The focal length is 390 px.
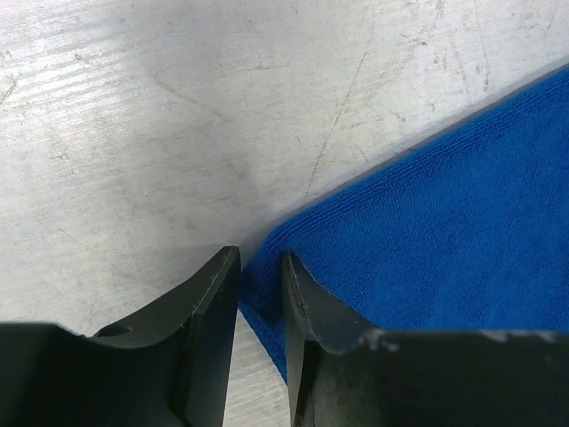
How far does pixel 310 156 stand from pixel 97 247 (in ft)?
0.275

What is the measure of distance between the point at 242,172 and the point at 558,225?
0.488 ft

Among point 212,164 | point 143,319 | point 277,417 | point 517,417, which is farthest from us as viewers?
point 277,417

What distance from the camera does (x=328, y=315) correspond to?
0.084 metres

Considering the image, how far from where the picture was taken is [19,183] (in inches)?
4.86

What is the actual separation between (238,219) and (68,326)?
7.6 cm

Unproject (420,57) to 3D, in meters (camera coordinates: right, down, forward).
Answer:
(0.050, -0.057, 0.145)

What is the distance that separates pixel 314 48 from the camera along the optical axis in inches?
5.28

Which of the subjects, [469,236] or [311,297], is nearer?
[311,297]

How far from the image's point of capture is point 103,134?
0.125 metres

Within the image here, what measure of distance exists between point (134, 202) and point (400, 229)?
0.341ft

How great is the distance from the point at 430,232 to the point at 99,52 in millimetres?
140

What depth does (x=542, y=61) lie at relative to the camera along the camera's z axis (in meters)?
0.159

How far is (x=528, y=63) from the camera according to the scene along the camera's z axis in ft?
0.519

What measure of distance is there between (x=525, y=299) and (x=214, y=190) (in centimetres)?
16.1

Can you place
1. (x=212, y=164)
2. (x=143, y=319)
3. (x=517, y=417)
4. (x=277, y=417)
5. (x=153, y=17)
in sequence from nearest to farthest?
(x=517, y=417), (x=143, y=319), (x=153, y=17), (x=212, y=164), (x=277, y=417)

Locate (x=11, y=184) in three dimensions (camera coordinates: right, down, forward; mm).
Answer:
(-88, -9, 123)

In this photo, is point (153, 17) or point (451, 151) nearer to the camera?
point (153, 17)

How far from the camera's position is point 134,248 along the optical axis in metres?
0.141

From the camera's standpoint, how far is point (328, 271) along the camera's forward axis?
0.528 feet

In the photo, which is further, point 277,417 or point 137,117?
point 277,417

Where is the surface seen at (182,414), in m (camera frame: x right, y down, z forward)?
(-0.017, 0.034, 0.065)

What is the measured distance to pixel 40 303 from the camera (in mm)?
139
